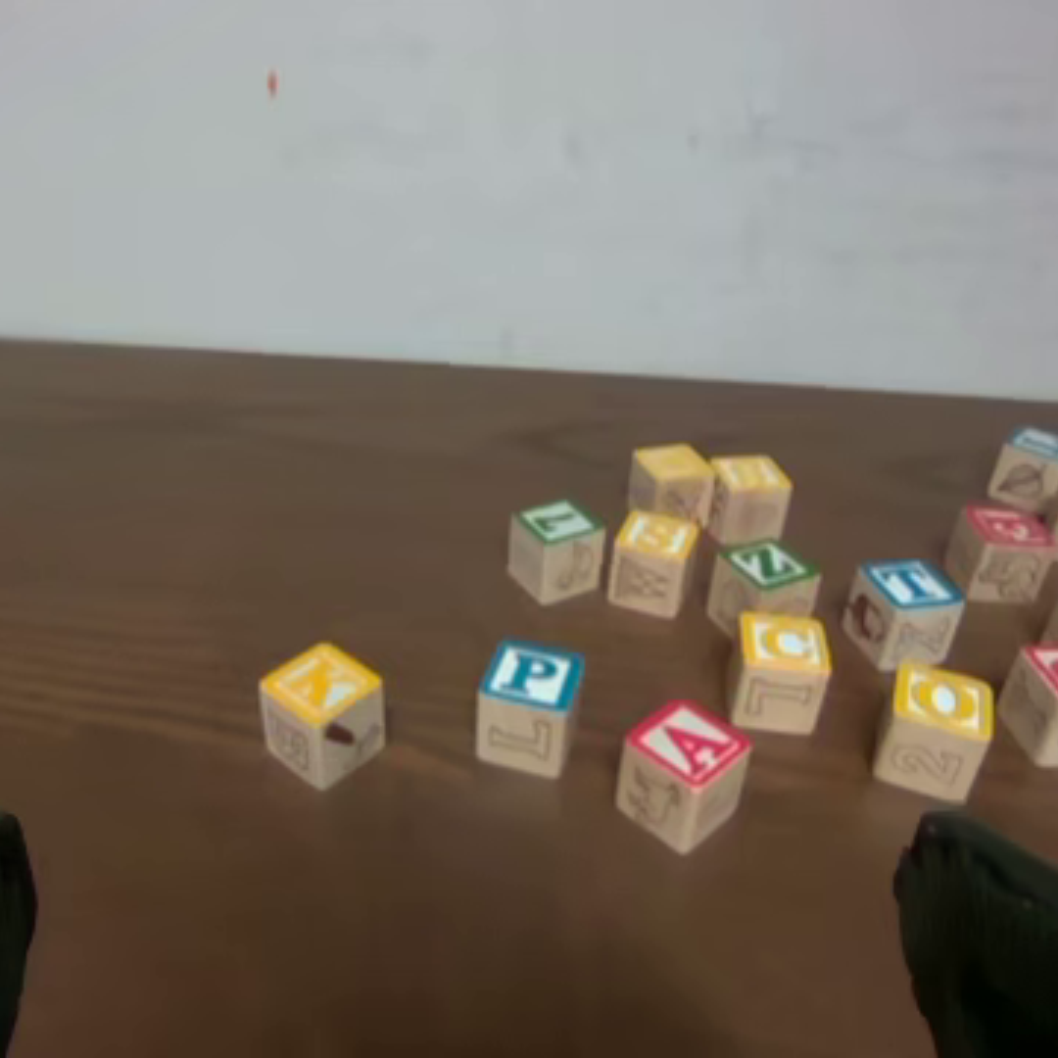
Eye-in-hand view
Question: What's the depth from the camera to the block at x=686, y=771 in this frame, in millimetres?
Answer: approx. 287 mm

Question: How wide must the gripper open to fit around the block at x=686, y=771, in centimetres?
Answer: approx. 4.1 cm

